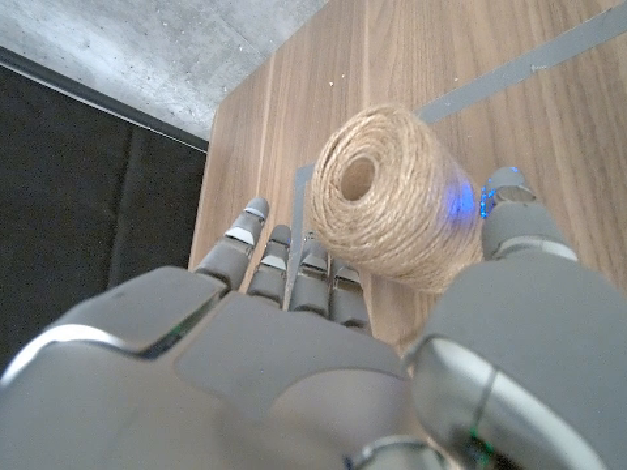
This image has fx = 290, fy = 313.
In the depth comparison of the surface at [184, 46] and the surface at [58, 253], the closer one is the surface at [58, 253].
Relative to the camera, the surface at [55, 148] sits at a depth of 16 in.
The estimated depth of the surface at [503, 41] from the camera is 8 in.
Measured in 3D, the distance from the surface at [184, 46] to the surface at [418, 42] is 14 in.
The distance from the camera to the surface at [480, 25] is 9 in.
